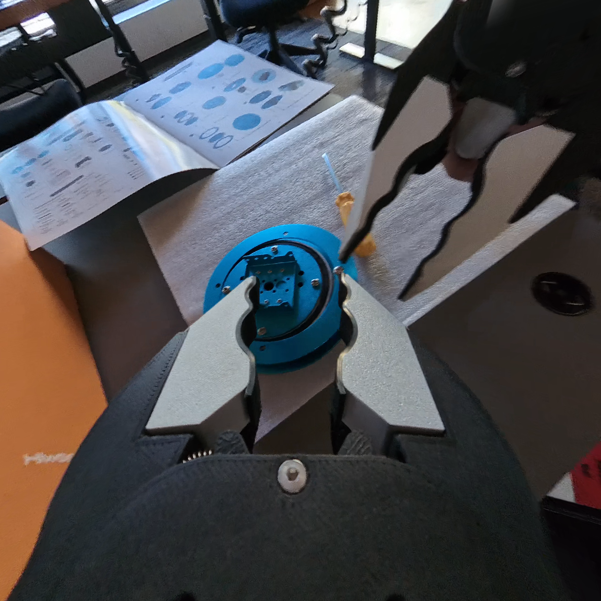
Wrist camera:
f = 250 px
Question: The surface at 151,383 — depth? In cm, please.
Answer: 7.4

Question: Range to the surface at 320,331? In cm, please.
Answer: 16.6

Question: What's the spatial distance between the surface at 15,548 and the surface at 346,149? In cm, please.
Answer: 36.2

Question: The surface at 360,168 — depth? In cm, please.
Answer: 26.7

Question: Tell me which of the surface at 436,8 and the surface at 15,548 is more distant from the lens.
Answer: surface at 436,8

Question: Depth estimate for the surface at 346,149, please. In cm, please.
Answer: 28.4

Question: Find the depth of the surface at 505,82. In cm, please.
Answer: 11.7

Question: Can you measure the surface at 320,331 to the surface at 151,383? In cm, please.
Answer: 10.9

